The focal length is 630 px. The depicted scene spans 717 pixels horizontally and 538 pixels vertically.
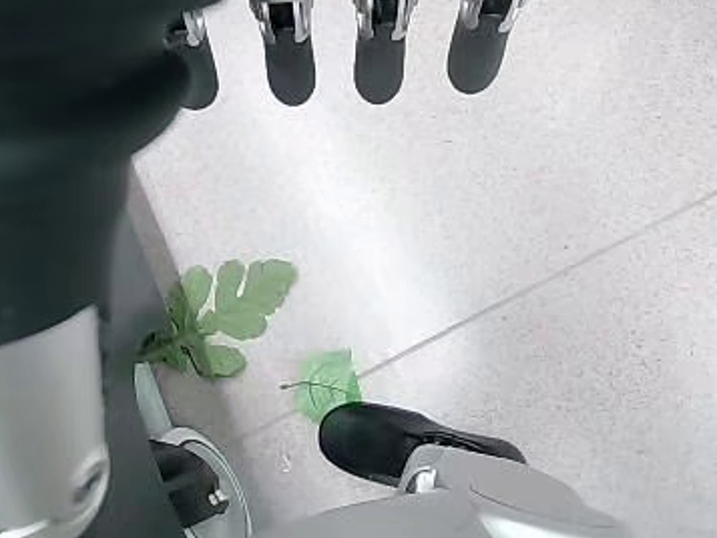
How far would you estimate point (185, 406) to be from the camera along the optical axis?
0.665 metres

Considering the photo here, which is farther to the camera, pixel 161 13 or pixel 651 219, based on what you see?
pixel 651 219

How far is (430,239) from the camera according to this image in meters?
0.651

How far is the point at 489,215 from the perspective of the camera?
2.118 feet

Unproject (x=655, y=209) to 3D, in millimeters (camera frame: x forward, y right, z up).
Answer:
(623, 274, 56)

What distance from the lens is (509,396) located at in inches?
24.33

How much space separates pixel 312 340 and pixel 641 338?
30.6 centimetres

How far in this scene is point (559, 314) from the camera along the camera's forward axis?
2.042 ft

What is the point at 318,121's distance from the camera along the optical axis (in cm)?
68.9

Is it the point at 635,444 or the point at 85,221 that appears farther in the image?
the point at 635,444

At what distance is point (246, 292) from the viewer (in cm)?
67.4

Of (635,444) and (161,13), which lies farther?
(635,444)

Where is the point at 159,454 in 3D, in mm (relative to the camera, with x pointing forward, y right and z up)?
(534, -171, -159)

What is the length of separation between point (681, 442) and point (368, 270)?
315mm

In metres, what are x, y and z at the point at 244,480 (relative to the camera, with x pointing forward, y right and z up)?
(0.644, -0.117, -0.215)

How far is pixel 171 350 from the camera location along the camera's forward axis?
2.209 ft

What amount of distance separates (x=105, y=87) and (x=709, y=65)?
27.60 inches

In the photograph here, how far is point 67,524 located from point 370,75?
15.3 centimetres

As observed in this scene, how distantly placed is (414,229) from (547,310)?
5.79 inches

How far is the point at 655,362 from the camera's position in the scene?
1.981ft
